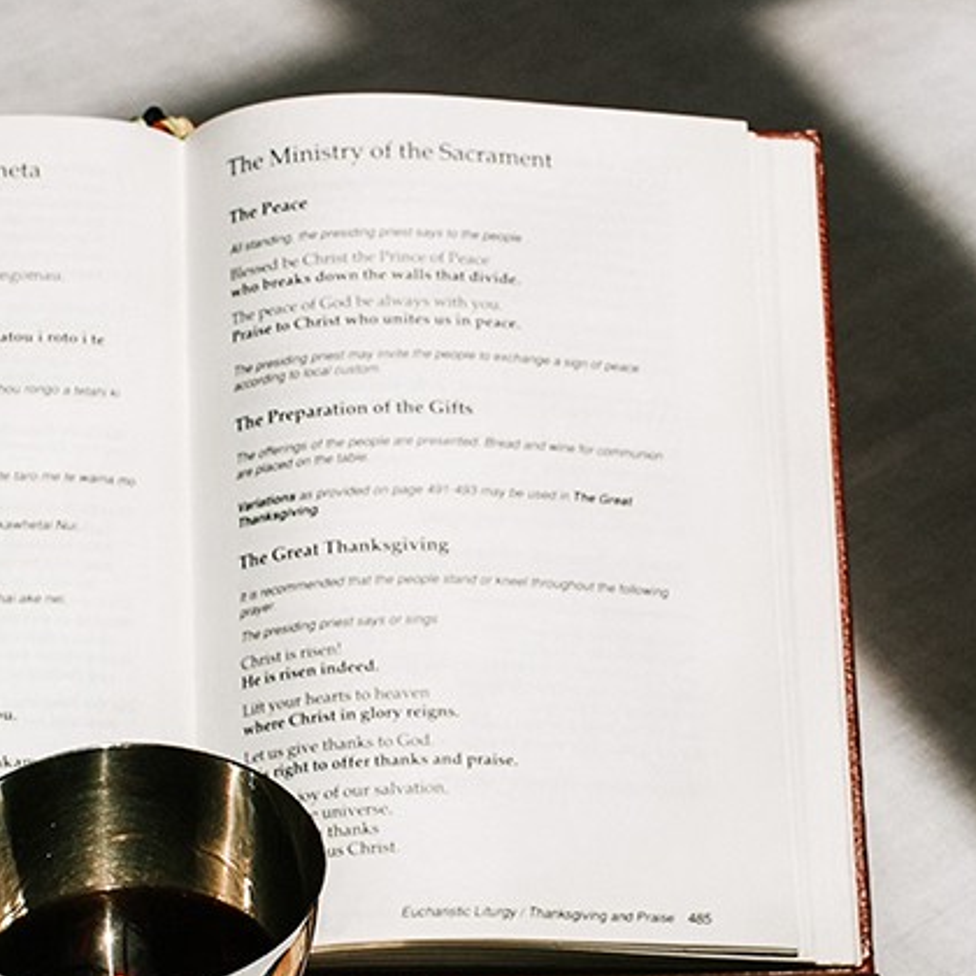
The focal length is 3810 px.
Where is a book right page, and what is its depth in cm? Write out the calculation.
Pixel: (524, 517)
Opposite edges: (414, 98), (640, 953)
Apparent size = √((640 - 414)² + (953 - 98)²) = 884 px
Physical size ≈ 21.2 cm
Depth = focal length × physical size / apparent size = 3810 × 21.2 / 884 = 91.4 cm
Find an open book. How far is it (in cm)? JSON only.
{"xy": [180, 521], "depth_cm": 92.2}
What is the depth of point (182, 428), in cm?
93.3
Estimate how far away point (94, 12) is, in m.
1.172
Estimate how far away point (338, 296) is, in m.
0.931
